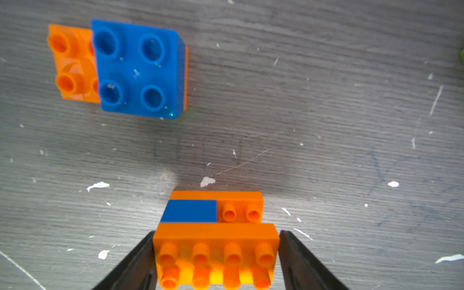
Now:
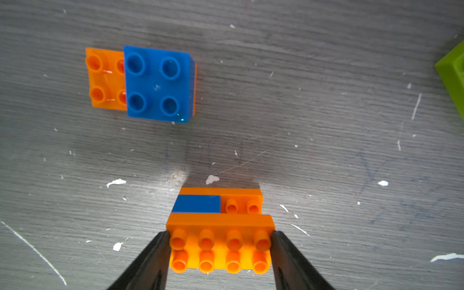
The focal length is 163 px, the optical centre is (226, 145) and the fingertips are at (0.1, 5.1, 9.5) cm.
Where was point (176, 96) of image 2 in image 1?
[161, 86]
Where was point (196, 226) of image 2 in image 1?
[189, 240]
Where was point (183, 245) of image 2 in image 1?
[173, 262]
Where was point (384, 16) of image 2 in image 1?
out of view
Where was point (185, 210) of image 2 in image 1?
[177, 219]
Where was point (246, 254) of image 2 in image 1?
[246, 269]
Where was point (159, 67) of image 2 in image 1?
[137, 47]
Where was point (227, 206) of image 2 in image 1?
[224, 212]
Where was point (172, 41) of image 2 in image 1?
[158, 20]
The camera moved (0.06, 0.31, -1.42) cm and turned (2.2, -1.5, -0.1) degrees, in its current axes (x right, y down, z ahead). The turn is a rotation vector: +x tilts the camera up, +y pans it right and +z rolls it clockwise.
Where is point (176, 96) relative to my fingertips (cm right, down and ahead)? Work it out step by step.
Match in image 1: (161, 86)
Lens distortion: small
Corrected for the turn = (161, 86) rotated by (-2.2, 1.5, 0.1) degrees = (167, 93)
Shift in x = 167 - 176 = -9 px, too small to triangulate
Depth by eye: about 8.2 cm
Right of the camera: about -2.5 cm
Down from the camera: about -2.3 cm
Offset = (right, down, depth) - fingertips = (-2.5, -2.3, 8.2) - (0.1, 5.1, 9.5) = (-2.6, -7.4, -1.3) cm
Between the fingers? no
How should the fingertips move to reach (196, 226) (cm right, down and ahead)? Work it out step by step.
Match in image 1: (189, 240)
Lens distortion: small
Corrected for the turn = (189, 240) rotated by (-2.2, 1.5, 0.1) degrees = (192, 248)
Shift in y = 248 - 226 = 22 px
Pixels from centre = 248 - 145 = 103 px
Depth = (focal length * move down - pixels from centre * move ahead) / shift = (163 * 0.31 - 103 * (-1.42)) / 22 = (50.53 - (-146.26)) / 22 = 196.79 / 22 = 8.9 cm
Right of the camera: about -1.6 cm
Down from the camera: about 4.1 cm
Offset = (right, down, depth) - fingertips = (-1.6, 4.1, 8.9) - (0.1, 5.1, 9.5) = (-1.7, -1.0, -0.6) cm
Between the fingers? maybe
